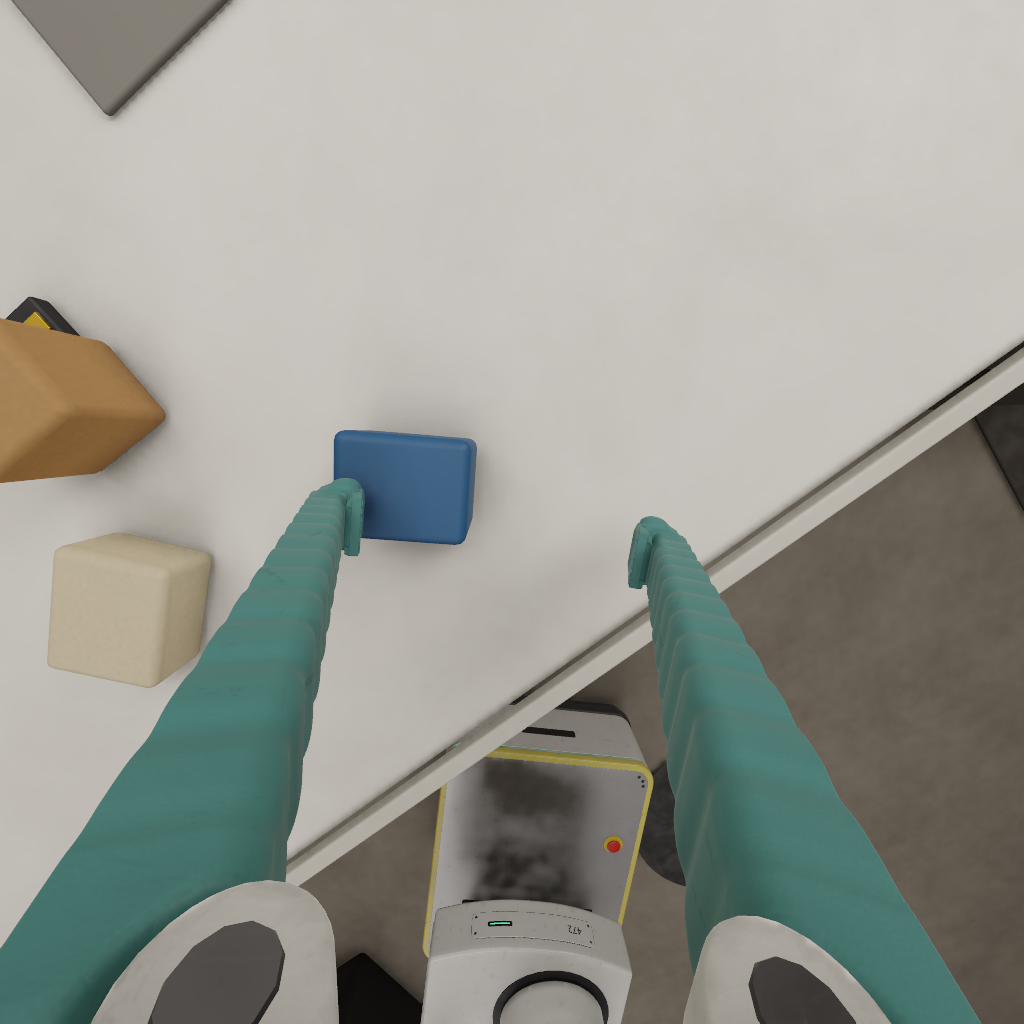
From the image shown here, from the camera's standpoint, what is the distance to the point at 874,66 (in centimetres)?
32.7

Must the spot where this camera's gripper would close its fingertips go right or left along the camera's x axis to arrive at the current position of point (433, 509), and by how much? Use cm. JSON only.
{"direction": "left", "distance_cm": 4.9}

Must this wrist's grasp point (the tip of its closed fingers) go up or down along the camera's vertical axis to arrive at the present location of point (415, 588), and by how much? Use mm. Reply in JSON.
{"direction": "down", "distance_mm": 61}

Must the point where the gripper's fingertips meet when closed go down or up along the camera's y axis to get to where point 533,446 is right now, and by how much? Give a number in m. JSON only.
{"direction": "up", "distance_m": 0.072}

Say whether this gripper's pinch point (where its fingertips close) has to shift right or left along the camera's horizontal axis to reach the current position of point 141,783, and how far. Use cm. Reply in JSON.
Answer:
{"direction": "left", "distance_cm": 4.2}

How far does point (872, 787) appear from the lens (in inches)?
53.60

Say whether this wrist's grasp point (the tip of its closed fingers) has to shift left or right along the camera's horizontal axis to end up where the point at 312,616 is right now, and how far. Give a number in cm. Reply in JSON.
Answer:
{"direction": "left", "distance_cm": 4.5}

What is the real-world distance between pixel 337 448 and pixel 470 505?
0.107 m

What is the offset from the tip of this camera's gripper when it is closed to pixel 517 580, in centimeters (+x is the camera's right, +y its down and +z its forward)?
(1.4, 5.4, 9.8)

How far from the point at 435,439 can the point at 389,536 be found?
80 mm

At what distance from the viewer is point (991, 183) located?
0.345m

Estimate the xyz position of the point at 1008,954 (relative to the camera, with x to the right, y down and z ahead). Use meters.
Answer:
(1.807, 1.611, 1.511)

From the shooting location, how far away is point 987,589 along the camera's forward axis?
4.063 feet

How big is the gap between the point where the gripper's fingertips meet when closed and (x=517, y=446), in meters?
0.104

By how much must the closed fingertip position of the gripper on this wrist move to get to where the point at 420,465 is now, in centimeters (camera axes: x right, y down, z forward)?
(-5.7, -4.6, -0.4)

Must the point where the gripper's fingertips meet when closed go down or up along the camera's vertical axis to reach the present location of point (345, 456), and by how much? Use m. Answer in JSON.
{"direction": "up", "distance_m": 0.052}

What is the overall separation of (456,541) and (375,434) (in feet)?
0.318

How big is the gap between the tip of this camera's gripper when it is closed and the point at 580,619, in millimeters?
162

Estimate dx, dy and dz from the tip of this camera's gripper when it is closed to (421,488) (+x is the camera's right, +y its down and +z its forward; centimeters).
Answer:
(-5.7, -3.0, -0.1)

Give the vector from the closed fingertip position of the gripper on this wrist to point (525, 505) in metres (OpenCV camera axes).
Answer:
(0.022, -0.019, 0.084)
